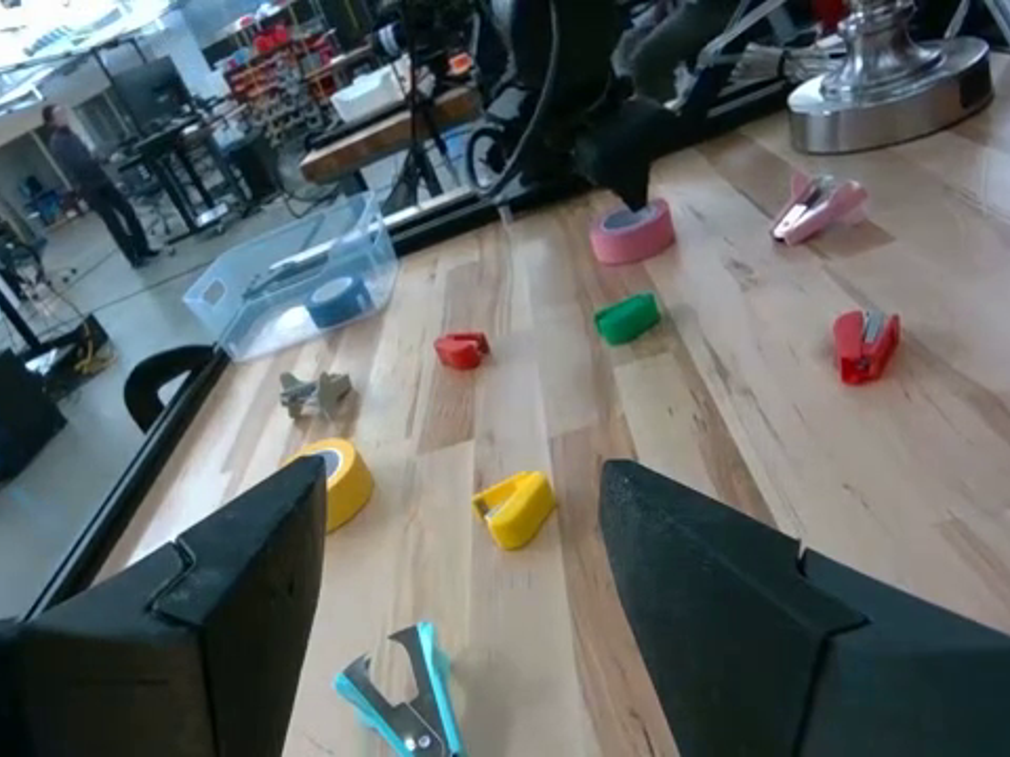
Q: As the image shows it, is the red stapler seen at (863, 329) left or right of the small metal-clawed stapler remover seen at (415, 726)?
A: right
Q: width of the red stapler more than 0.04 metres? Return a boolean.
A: false
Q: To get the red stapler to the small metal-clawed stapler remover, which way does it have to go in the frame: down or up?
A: down
